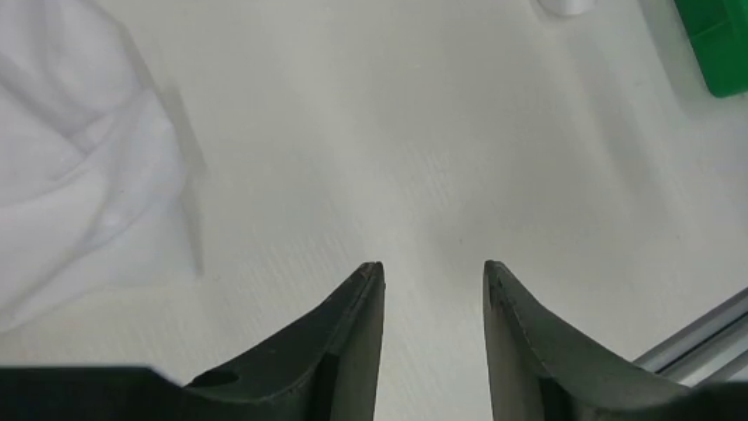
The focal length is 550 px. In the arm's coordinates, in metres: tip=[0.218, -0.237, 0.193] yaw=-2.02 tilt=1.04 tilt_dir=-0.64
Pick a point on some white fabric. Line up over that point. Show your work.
White fabric: pixel (76, 156)
Spot straight below the gripper: (338, 279)
Offset right in the picture ≈ -0.124 m
Offset up in the picture ≈ 0.053 m
Picture right, in the arm's axes = (cos(yaw), sin(yaw)) = (cos(-2.02), sin(-2.02)) = (-0.434, -0.901)
Picture up, in the arm's axes = (-sin(yaw), cos(yaw)) = (0.901, -0.434)
Move = offset right × picture right + offset up × picture up = -0.124 × (-0.434, -0.901) + 0.053 × (0.901, -0.434) = (0.102, 0.089) m
New position = tip + move = (0.218, -0.237) + (0.102, 0.089) = (0.320, -0.148) m
Length of the move = √(0.102² + 0.089²) = 0.135 m
Already lined up (within 0.02 m)? 0.135 ≥ 0.02, so no
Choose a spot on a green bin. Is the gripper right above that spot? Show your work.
Green bin: pixel (747, 54)
Spot straight below the gripper: (338, 279)
Offset right in the picture ≈ 0.257 m
Offset up in the picture ≈ 0.146 m
Picture right, in the arm's axes = (cos(yaw), sin(yaw)) = (cos(-2.02), sin(-2.02)) = (-0.434, -0.901)
Picture up, in the arm's axes = (-sin(yaw), cos(yaw)) = (0.901, -0.434)
Move = offset right × picture right + offset up × picture up = 0.257 × (-0.434, -0.901) + 0.146 × (0.901, -0.434) = (0.020, -0.295) m
New position = tip + move = (0.218, -0.237) + (0.020, -0.295) = (0.238, -0.532) m
Length of the move = √(0.020² + (-0.295)²) = 0.296 m
Lined up (within 0.02 m)? 0.296 ≥ 0.02, so no
